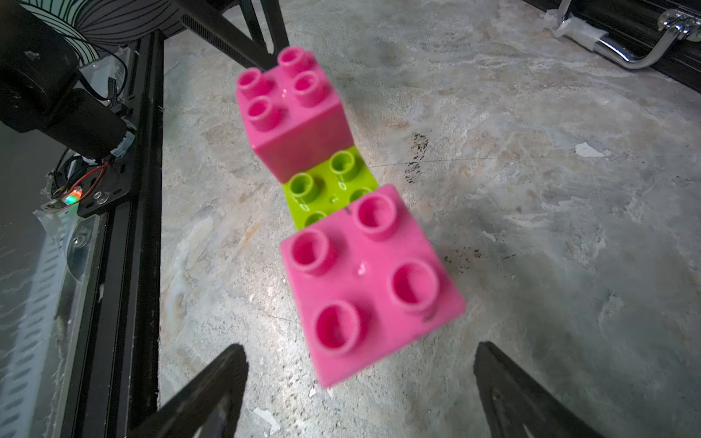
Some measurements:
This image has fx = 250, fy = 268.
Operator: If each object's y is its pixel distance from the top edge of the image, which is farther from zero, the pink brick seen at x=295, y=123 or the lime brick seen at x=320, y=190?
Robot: the lime brick
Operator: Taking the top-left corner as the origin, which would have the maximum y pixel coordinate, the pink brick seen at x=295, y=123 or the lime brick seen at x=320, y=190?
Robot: the lime brick
